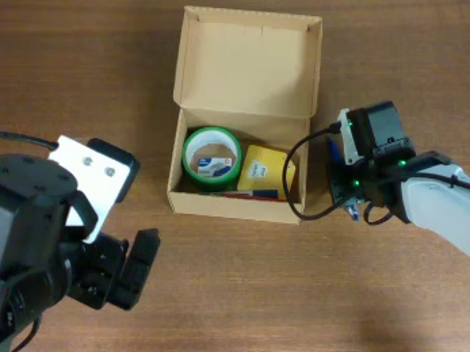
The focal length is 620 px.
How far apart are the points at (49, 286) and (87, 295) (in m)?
0.071
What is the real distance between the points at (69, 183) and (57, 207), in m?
0.021
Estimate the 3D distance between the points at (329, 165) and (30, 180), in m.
0.524
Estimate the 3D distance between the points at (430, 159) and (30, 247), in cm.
45.5
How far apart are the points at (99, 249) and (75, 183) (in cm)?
10.5
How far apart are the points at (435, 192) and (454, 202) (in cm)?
3.2
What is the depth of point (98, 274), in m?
0.501
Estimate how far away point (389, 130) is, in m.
0.734
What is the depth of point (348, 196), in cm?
85.3
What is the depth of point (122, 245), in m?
0.494
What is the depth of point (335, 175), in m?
0.850
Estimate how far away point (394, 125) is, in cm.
73.5
